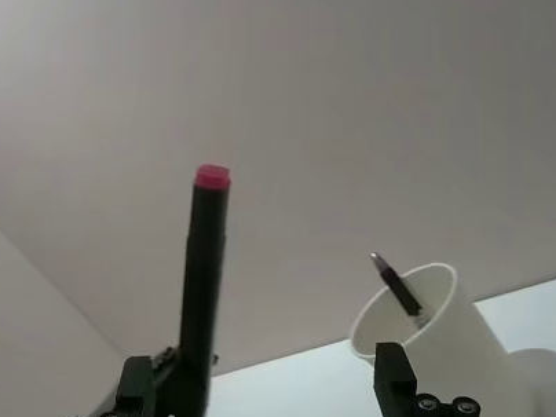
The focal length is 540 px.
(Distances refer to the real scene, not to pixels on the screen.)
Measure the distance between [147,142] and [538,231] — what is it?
41.6cm

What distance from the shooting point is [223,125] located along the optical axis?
0.56m

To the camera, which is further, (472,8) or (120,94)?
(120,94)

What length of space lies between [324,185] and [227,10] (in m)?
0.19

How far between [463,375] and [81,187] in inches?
22.20

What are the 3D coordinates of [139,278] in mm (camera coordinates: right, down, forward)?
(-211, 107, 816)

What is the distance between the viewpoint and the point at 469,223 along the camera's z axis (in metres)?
0.50

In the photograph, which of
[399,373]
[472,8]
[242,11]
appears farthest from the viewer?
[242,11]

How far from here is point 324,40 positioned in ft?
1.50

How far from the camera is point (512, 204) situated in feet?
1.54

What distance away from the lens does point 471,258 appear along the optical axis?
0.52 meters

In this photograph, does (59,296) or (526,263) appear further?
(59,296)

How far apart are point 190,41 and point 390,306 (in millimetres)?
307

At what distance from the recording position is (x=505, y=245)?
0.50 meters

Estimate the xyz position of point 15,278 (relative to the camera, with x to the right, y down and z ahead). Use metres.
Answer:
(-0.414, 0.111, 0.834)

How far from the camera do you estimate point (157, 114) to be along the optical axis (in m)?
0.59

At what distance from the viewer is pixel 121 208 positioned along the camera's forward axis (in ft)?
2.37

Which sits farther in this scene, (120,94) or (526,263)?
(120,94)

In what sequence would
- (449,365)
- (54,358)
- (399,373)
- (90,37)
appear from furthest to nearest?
(54,358) > (90,37) > (449,365) > (399,373)

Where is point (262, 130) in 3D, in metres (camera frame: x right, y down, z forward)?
(-0.016, -0.079, 0.545)

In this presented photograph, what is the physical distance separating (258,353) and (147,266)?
0.669 ft

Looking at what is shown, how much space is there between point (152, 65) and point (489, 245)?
375mm

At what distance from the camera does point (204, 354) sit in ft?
0.81
